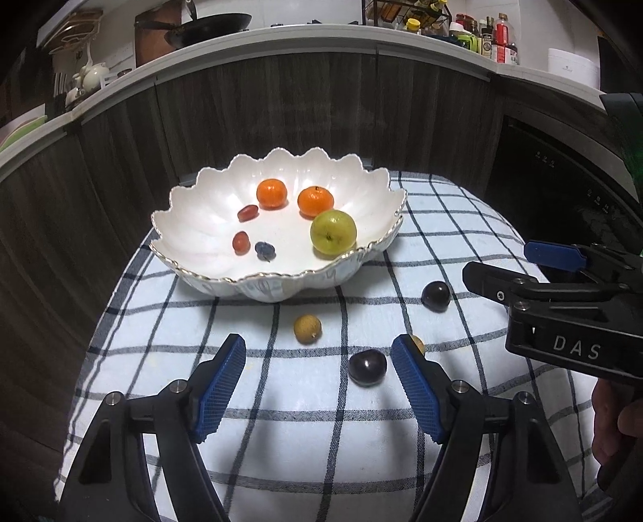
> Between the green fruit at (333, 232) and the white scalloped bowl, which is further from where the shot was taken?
The white scalloped bowl
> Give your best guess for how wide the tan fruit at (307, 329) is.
2.3 cm
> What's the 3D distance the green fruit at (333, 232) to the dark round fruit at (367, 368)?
13.2 cm
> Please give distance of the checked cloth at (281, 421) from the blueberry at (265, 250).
16.7 cm
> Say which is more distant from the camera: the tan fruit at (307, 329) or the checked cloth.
The tan fruit
